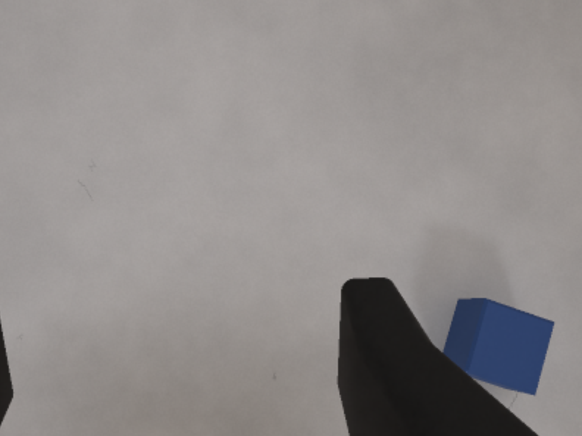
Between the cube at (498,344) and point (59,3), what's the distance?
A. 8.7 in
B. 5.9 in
A

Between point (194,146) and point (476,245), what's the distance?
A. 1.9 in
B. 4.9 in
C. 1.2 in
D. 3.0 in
B

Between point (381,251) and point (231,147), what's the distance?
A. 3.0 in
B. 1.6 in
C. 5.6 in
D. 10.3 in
A

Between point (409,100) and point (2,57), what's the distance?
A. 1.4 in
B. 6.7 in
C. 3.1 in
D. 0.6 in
B

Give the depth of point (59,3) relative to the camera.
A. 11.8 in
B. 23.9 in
A

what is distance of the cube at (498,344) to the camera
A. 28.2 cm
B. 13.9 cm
A

